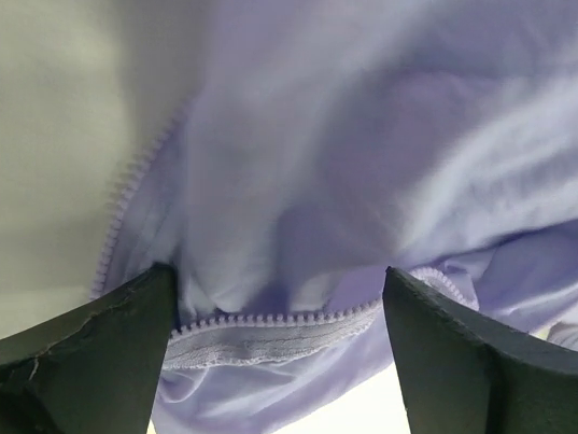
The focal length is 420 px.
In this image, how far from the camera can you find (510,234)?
188mm

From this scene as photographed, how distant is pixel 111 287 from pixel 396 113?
111mm

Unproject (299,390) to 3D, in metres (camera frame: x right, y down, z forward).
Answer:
(0.004, 0.074, 0.178)

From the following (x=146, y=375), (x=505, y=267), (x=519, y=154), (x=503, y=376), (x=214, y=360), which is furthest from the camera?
(x=505, y=267)

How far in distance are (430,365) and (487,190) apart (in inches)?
3.68

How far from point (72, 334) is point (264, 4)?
0.097 meters

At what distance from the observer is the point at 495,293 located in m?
0.190

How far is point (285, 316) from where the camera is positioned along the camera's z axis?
0.484 feet

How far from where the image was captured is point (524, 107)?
15.5cm

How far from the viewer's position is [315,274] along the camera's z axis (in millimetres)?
150

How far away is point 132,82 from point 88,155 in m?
0.025

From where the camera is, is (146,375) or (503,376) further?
(146,375)

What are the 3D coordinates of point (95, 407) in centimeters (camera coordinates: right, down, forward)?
(-4.1, 4.0, 8.5)

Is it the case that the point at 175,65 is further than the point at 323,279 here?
No

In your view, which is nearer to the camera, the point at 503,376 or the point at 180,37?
the point at 503,376

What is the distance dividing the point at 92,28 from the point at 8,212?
0.056m

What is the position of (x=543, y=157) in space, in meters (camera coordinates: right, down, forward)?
(0.102, -0.024, 0.172)

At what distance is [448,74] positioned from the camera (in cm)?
14.4

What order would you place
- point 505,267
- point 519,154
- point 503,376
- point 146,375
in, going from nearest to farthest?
point 503,376 → point 146,375 → point 519,154 → point 505,267

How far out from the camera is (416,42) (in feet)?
0.447

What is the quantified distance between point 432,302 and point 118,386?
8.0 cm

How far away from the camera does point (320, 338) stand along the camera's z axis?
5.96 inches

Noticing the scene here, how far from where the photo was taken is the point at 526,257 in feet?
0.631
